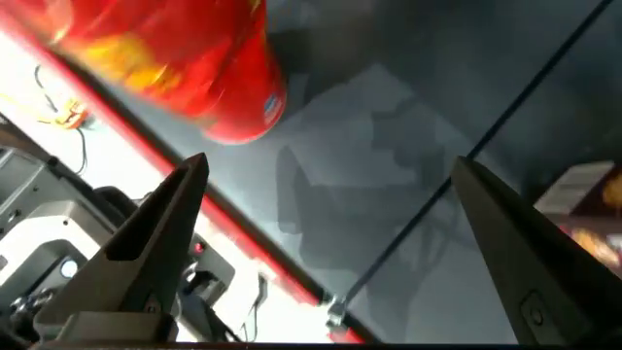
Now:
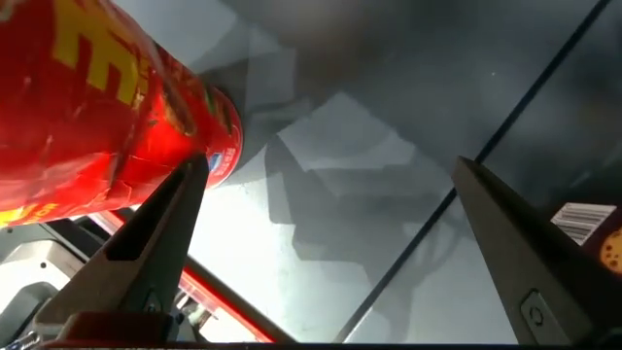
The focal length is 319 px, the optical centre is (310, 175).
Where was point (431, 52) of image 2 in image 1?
[457, 36]
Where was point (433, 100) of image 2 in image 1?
[457, 76]
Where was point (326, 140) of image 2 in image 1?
[360, 103]
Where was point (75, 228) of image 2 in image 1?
[96, 196]
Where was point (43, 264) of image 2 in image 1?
[65, 222]
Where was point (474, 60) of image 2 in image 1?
[493, 45]
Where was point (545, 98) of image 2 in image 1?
[553, 82]
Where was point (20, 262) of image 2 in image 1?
[42, 218]
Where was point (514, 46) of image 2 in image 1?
[528, 35]
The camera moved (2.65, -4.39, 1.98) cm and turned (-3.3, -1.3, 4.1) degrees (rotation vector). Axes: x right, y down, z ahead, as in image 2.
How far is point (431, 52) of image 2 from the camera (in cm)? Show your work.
Match in image 1: (457, 36)
Lens distortion: small
Without the rotation = (457, 36) rotated by (3.3, 1.3, -4.1) degrees = (459, 1)
Shift in y = 1 - 52 = -51 px
Pixels from centre = 1 - 175 = -174 px
Depth = (focal length * move down - pixels from centre * move ahead) / shift = (319 * (-4.39) - (-174) * 1.98) / (-51) = (-1400.41 - (-344.52)) / (-51) = -1055.89 / (-51) = 20.7 cm
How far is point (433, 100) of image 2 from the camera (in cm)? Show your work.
Match in image 1: (457, 76)
Lens distortion: small
Without the rotation = (457, 76) rotated by (3.3, 1.3, -4.1) degrees = (461, 43)
Shift in y = 43 - 100 = -57 px
Pixels from centre = 43 - 175 = -132 px
Depth = (focal length * move down - pixels from centre * move ahead) / shift = (319 * (-4.39) - (-132) * 1.98) / (-57) = (-1400.41 - (-261.36)) / (-57) = -1139.05 / (-57) = 20.0 cm
